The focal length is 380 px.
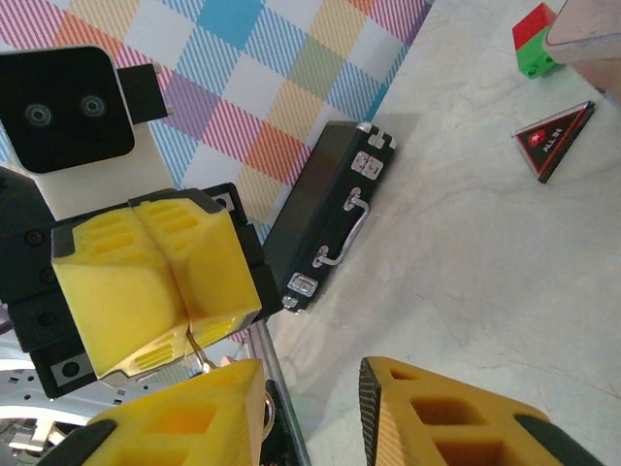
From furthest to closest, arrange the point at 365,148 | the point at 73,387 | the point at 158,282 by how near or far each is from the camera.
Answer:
1. the point at 365,148
2. the point at 73,387
3. the point at 158,282

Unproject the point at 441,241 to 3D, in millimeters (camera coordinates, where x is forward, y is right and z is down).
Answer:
(390, 138, 7)

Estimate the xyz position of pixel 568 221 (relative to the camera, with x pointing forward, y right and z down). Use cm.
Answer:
(27.6, 19.1, -0.9)

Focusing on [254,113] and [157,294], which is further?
[254,113]

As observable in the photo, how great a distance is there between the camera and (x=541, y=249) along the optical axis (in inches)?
11.25

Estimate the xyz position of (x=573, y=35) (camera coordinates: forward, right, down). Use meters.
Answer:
(0.229, 0.162, -0.121)

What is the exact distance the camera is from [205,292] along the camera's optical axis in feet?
0.310

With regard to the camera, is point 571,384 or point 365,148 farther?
point 365,148

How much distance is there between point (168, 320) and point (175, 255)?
16mm

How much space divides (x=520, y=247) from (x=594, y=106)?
12.2cm

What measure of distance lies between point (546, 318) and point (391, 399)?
245 millimetres

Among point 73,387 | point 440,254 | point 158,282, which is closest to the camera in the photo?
point 158,282

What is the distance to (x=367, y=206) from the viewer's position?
54.7 centimetres

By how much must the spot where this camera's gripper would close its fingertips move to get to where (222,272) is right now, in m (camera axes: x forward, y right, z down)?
(0.011, -0.024, -0.025)

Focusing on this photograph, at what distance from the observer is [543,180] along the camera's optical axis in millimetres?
305

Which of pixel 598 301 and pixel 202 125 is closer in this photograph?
pixel 598 301

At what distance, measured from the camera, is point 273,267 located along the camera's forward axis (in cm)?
61.7

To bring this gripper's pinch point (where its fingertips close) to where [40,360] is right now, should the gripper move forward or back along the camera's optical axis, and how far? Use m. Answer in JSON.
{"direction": "forward", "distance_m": 0.054}

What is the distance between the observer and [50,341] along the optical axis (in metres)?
0.143

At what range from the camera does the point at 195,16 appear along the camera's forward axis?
2.094ft

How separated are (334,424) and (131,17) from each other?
2.217 feet

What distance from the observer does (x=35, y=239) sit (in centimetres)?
14.2

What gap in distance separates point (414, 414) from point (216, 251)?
0.063 m

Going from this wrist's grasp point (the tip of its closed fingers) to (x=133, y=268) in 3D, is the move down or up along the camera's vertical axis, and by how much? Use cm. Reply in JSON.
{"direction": "up", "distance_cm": 2.7}

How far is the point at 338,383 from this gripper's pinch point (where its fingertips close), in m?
0.383

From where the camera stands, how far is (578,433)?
0.715ft

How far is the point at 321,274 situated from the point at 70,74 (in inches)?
18.15
